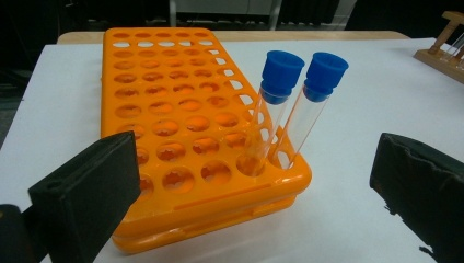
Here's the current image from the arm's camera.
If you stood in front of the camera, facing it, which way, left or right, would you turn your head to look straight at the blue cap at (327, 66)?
Left.
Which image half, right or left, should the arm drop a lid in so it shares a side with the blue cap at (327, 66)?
Right.
